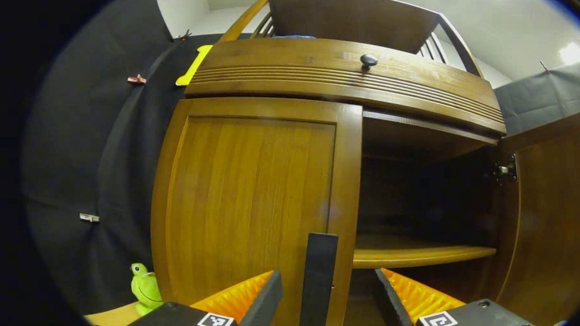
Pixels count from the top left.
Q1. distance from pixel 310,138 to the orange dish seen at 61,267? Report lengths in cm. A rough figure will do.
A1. Not in this picture

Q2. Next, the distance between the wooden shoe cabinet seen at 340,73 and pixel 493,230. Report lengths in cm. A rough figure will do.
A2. 39cm

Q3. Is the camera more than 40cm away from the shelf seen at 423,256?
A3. No

